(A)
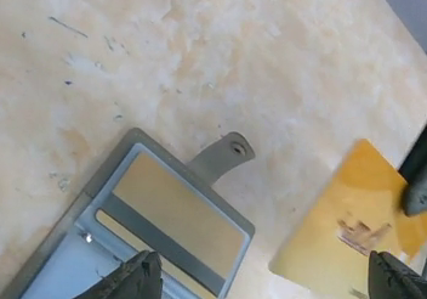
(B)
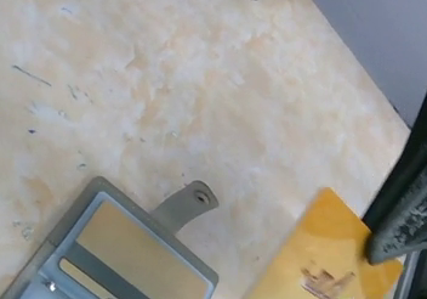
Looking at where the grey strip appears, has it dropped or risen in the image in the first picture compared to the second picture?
risen
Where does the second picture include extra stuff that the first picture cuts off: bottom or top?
top
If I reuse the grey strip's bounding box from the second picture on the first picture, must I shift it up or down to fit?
up
